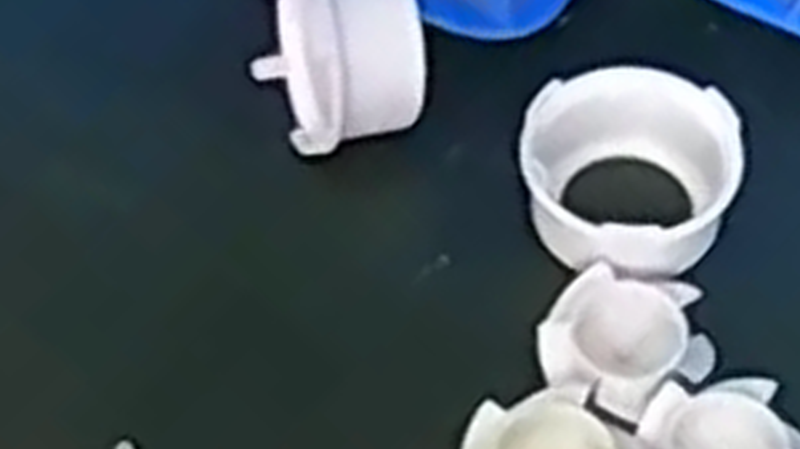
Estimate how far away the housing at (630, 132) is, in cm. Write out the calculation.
Edges: (519, 171), (744, 171)
True size ≈ 5.8 cm
Apparent size = 744 - 519 = 225 px
Focal length ≈ 1680 px
Depth = focal length * true size / apparent size = 1680 * 5.8 / 225 = 43.3 cm
